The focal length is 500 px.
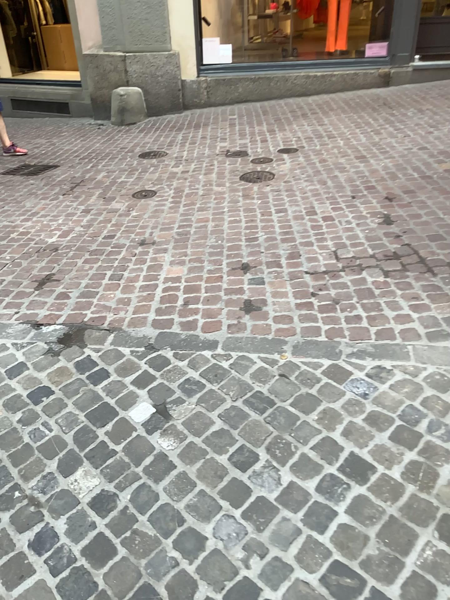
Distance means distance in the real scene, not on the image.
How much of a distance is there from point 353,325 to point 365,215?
126cm

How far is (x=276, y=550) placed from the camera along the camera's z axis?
1395 mm

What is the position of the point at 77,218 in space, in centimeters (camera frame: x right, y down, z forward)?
(-108, -55, 364)

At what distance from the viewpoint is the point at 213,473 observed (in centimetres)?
162

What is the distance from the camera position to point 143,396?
1.93 meters

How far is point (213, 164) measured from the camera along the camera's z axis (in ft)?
14.8

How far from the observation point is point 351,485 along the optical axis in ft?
5.04

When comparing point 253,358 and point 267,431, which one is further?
point 253,358

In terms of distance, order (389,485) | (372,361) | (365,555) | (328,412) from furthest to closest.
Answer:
1. (372,361)
2. (328,412)
3. (389,485)
4. (365,555)

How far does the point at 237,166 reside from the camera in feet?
14.4

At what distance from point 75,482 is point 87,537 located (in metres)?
0.20

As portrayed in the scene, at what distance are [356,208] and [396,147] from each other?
1.48 m

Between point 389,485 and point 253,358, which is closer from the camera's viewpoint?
point 389,485

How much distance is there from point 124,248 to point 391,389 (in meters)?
1.87

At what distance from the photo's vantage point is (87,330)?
2.34 m

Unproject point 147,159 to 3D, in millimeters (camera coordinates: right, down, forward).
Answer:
(-753, -1323, 4898)

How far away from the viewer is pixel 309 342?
212 cm

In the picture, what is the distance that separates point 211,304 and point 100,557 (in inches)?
49.9

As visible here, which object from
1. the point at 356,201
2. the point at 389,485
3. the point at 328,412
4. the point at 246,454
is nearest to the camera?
the point at 389,485

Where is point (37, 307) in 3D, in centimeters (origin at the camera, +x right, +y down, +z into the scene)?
(-96, 7, 255)

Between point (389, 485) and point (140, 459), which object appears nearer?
point (389, 485)

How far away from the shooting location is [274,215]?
3.36 m

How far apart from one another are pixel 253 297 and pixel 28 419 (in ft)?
3.79
